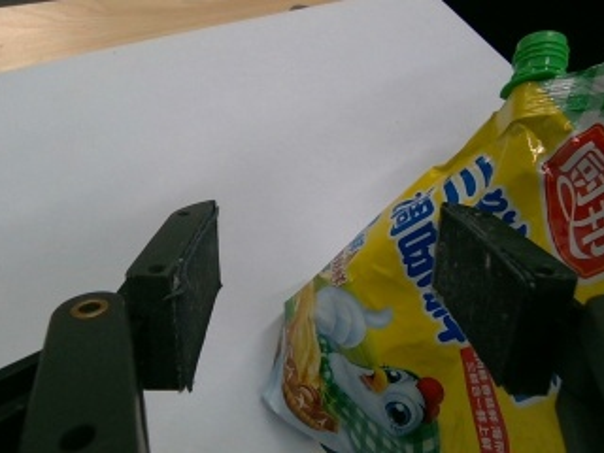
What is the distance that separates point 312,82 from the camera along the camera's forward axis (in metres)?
0.38

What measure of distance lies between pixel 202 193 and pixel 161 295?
0.686 feet

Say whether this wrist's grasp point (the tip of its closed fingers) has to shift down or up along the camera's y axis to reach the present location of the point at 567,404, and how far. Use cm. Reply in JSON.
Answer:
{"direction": "down", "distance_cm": 2.7}

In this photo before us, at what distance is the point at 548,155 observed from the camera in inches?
5.22

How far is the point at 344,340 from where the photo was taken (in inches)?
7.02

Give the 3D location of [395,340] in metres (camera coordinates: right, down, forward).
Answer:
(0.037, 0.045, 0.164)

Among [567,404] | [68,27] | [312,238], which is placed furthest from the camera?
[68,27]

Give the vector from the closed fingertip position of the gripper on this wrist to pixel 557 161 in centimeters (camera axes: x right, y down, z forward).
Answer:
(7.4, -2.2, 1.8)

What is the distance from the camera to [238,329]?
9.36 inches

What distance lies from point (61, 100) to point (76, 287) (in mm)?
135

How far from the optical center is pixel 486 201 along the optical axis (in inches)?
5.64

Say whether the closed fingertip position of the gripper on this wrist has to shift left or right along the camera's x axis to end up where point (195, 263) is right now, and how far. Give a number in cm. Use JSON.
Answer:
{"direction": "left", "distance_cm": 2.8}

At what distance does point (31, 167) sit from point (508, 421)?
0.27 metres

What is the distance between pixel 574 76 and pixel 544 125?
0.055 ft

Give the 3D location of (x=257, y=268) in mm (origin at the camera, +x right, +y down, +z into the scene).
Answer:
(-29, 27, 263)

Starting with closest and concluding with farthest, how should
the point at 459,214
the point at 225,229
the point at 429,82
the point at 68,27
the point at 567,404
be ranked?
the point at 567,404
the point at 459,214
the point at 225,229
the point at 68,27
the point at 429,82

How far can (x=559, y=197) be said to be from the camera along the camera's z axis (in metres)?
0.13

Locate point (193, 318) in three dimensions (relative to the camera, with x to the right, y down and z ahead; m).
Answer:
(-0.022, 0.019, 0.084)

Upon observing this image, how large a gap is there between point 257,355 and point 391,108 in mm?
282

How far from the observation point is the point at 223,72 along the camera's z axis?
0.34m

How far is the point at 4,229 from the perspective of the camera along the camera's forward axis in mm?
214

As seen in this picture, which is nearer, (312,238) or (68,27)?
(312,238)

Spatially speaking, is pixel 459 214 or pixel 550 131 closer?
pixel 459 214

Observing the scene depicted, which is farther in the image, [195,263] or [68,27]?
[68,27]

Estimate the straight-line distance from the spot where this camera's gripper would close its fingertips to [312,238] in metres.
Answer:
0.18

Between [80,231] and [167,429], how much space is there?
4.67 inches

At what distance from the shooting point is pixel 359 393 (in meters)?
0.18
